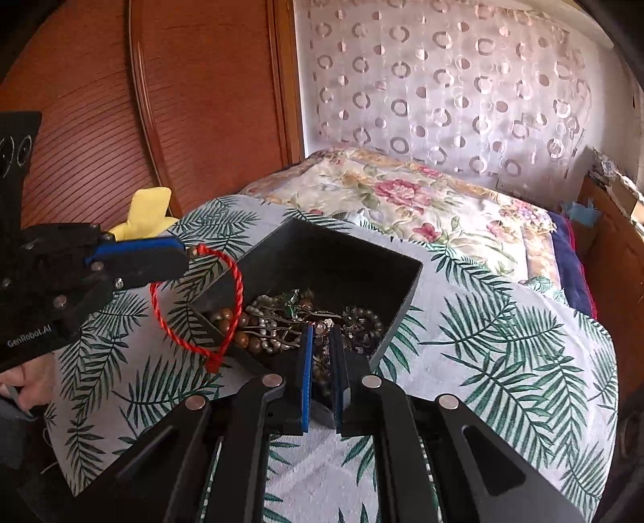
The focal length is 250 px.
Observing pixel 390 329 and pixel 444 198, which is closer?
pixel 390 329

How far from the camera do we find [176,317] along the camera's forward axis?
0.22m

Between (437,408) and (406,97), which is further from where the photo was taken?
(406,97)

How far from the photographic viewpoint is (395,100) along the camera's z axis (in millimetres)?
1503

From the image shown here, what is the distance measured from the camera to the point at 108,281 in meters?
0.08

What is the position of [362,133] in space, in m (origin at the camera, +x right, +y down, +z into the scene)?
(0.351, -1.158, 1.831)

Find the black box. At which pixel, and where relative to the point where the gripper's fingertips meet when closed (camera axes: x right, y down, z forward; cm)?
(354, 258), offset (2.7, -4.8, 7.7)

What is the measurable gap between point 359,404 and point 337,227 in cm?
25.9

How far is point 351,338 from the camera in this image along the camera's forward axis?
161 mm

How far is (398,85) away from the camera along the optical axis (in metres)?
1.41

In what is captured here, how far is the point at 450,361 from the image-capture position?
0.17 meters

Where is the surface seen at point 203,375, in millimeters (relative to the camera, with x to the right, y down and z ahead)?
(-99, 87, 178)

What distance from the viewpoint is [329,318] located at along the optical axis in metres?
0.18

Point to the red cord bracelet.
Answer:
(201, 306)

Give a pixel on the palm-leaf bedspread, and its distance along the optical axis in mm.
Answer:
[503, 322], 190 mm

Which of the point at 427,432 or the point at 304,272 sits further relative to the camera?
the point at 304,272

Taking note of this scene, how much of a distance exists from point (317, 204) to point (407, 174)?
1.816 feet

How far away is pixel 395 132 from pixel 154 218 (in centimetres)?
182.4

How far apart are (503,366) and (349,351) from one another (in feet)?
0.54

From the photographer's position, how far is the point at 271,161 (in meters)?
1.19
